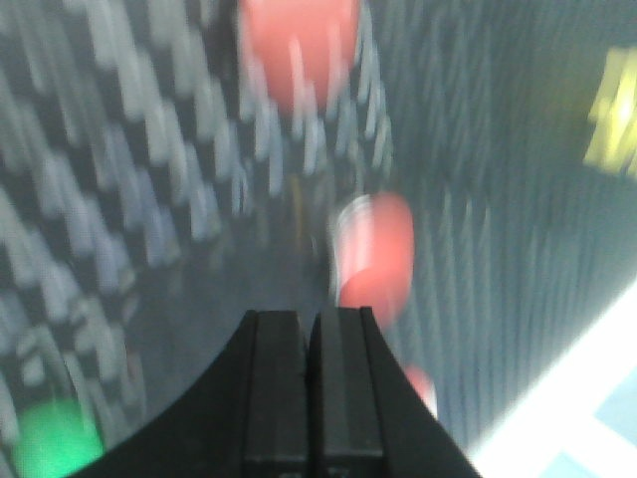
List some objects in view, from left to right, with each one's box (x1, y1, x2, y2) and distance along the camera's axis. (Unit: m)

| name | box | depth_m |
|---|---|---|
| green object | [13, 400, 104, 478] | 0.178 |
| red object | [240, 0, 359, 113] | 0.155 |
| red object | [335, 193, 414, 329] | 0.219 |
| red object | [404, 365, 437, 417] | 0.313 |

